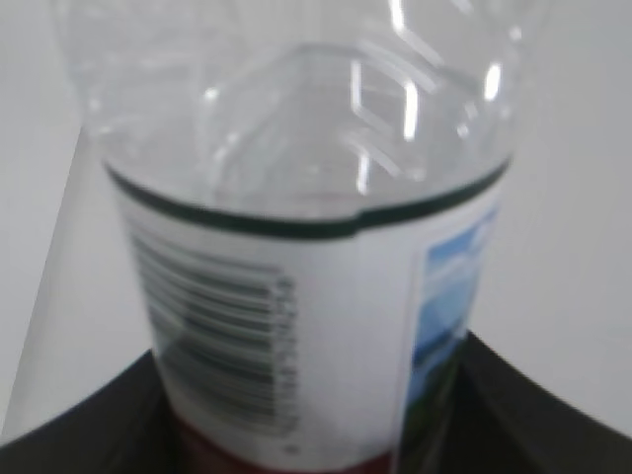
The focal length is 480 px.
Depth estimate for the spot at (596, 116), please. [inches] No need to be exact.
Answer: It's about 10 in away.
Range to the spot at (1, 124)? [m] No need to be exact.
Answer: Estimated at 0.27 m.
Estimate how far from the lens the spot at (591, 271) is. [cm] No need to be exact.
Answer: Around 25 cm.
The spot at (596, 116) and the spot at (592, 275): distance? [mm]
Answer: Best guess: 85 mm.
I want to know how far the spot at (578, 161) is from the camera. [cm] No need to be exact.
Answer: 26 cm.
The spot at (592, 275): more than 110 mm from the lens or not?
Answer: Yes
